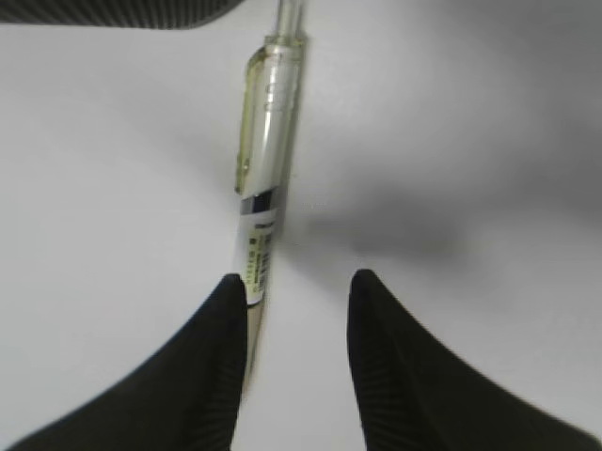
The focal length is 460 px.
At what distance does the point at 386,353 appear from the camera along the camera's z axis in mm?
81

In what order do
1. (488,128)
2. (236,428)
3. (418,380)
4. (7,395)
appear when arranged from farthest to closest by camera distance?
(7,395)
(236,428)
(488,128)
(418,380)

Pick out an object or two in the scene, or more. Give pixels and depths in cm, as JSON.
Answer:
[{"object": "pen", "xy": [265, 179], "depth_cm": 13.1}]

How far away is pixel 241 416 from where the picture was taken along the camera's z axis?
0.170 m

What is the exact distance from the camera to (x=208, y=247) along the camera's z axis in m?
0.149

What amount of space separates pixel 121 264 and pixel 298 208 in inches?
2.64

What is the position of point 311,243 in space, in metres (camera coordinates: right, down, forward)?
(0.003, 0.011, 0.141)

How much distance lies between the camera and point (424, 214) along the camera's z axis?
0.130 meters

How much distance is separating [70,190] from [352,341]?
0.105 meters

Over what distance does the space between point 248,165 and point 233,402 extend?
0.062 m

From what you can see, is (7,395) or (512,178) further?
(7,395)

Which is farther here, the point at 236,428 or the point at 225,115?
the point at 236,428

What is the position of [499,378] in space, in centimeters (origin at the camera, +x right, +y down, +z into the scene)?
(5.9, 5.1, 14.0)

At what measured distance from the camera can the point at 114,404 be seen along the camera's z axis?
6.5cm

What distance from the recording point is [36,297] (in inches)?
6.80

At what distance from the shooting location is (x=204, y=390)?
0.072m

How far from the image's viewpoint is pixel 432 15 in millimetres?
114

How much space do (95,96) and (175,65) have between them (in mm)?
29
